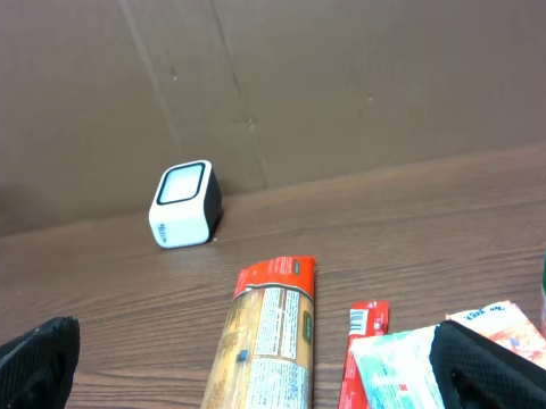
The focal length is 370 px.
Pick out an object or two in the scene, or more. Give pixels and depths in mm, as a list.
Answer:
- teal pouch [396, 364]: 255 mm

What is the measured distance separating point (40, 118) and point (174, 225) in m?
0.39

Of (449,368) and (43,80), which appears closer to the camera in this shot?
(449,368)

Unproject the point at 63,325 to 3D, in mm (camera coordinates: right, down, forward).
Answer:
(-51, 29, 86)

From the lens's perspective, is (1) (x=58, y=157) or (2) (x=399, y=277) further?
(1) (x=58, y=157)

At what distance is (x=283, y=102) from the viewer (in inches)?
22.82

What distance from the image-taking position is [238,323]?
322 mm

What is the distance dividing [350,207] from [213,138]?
268 millimetres

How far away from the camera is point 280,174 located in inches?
25.18

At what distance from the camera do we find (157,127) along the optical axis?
0.64m

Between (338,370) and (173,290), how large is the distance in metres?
0.23

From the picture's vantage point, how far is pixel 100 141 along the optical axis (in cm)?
67.7

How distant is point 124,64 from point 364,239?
47.3 centimetres

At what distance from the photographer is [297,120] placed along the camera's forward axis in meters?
0.59

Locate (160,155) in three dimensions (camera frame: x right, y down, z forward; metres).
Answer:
(-0.205, -0.090, 0.666)

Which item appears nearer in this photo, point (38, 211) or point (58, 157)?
point (58, 157)

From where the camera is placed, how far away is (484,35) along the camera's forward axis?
49.0 cm

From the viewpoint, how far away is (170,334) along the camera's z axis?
1.242 ft
